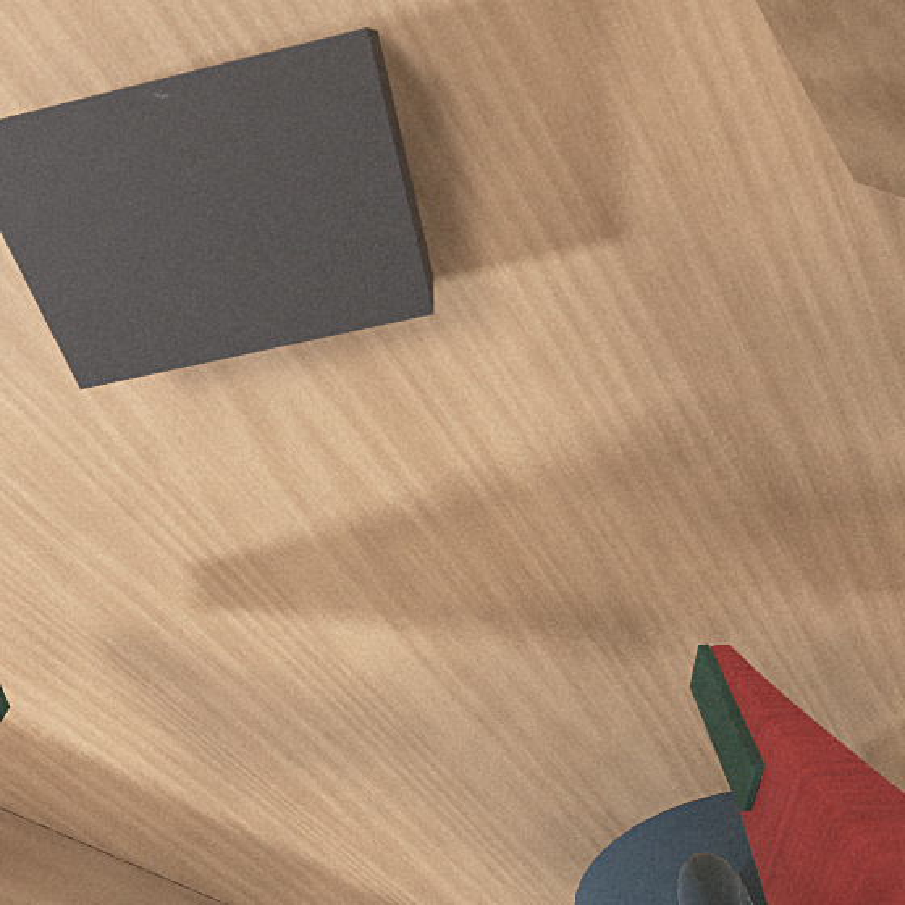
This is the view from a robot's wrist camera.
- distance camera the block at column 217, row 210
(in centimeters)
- approximately 8.2 centimetres
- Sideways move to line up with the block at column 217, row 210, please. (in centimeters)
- left 1.1 centimetres
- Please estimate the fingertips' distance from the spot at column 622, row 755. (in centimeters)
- approximately 7.1 centimetres
